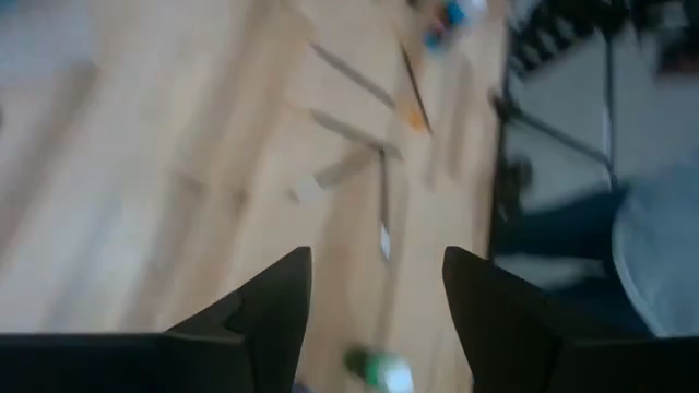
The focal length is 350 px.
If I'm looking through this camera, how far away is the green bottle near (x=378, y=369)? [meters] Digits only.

0.315

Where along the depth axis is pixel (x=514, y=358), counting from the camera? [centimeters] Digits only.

7.0

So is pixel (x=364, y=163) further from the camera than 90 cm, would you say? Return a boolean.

false

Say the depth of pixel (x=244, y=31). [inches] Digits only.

17.0

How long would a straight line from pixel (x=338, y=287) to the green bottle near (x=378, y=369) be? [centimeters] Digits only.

11.1

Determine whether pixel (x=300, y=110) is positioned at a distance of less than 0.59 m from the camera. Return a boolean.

true

